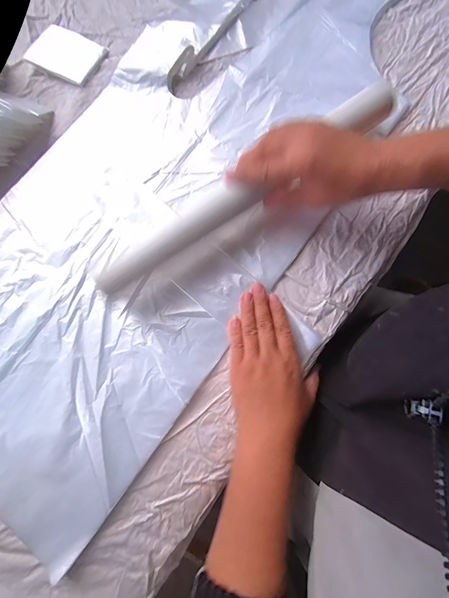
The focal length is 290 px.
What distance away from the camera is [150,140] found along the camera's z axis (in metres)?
0.35

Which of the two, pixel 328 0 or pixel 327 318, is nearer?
pixel 327 318

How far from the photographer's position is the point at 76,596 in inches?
10.78

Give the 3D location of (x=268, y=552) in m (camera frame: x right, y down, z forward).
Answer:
(0.033, 0.190, 0.221)

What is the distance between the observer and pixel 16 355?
30.6cm

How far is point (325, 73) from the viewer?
35.7 centimetres

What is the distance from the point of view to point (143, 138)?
351mm

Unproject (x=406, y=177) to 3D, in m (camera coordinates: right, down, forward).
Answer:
(0.159, -0.106, 0.257)

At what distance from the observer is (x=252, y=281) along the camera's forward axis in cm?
31.8

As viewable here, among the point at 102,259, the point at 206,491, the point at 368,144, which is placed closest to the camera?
the point at 368,144

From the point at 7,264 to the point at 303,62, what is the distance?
0.42 meters

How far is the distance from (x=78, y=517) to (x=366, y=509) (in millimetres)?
258

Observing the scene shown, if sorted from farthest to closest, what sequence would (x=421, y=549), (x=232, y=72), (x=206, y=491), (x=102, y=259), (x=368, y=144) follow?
(x=232, y=72) > (x=102, y=259) > (x=206, y=491) > (x=368, y=144) > (x=421, y=549)

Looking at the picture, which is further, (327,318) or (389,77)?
(389,77)

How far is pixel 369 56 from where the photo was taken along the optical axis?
0.36 m

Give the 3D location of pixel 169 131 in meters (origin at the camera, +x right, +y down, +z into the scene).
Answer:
(-0.066, -0.201, 0.352)

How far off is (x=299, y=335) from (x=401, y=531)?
17.3 centimetres

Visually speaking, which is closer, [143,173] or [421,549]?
[421,549]

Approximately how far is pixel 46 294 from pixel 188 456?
226mm

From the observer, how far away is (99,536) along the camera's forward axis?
28.0cm

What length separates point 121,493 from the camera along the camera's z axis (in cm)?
28.4

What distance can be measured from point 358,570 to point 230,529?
10.5 cm

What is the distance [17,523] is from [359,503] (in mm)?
309
